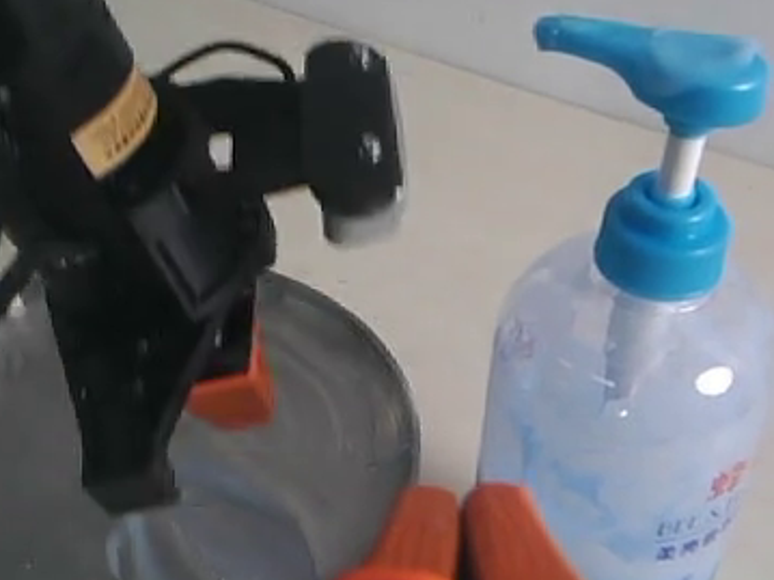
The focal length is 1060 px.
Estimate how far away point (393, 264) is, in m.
0.601
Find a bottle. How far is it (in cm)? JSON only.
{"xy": [634, 341], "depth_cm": 29.7}
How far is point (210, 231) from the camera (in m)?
0.334
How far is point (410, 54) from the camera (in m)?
0.786
